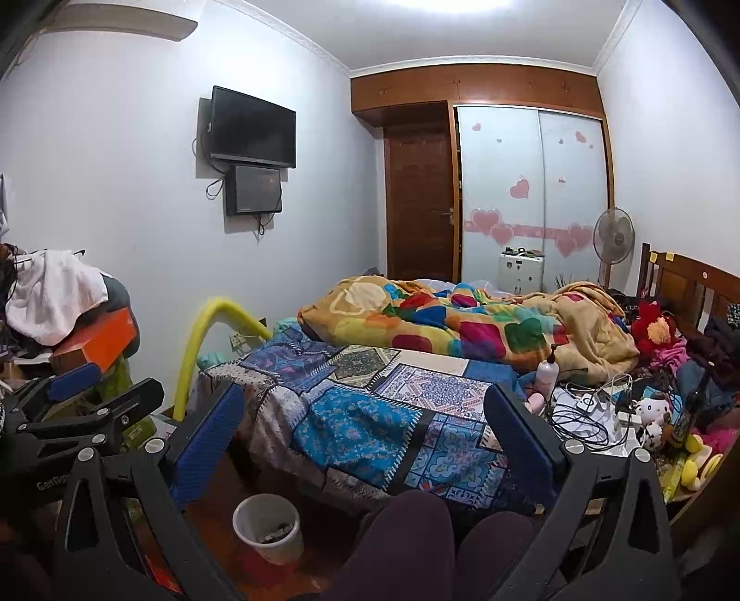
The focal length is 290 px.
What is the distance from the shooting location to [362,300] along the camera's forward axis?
120.9 cm

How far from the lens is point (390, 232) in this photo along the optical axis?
133.06 inches

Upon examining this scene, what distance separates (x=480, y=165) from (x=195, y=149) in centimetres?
224.0

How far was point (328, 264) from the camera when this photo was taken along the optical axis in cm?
247.4

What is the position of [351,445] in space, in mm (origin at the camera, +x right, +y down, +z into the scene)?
(-21, 317, 593)

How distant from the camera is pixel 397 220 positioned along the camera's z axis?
3.293m

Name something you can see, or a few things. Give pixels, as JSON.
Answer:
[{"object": "bin", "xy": [273, 550]}]

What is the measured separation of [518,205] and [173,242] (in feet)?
8.473

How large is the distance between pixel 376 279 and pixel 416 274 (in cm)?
207.5

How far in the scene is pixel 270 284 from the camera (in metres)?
1.844

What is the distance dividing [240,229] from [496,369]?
148.9 centimetres

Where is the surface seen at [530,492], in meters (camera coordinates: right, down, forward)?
(0.064, 0.070, 0.076)

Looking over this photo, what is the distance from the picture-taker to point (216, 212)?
1348mm

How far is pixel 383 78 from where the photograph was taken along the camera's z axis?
2220 millimetres

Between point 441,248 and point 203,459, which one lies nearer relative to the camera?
point 203,459

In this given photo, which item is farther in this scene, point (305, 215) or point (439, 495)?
point (305, 215)

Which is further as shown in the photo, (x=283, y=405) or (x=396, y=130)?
(x=396, y=130)

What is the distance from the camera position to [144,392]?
12.3cm
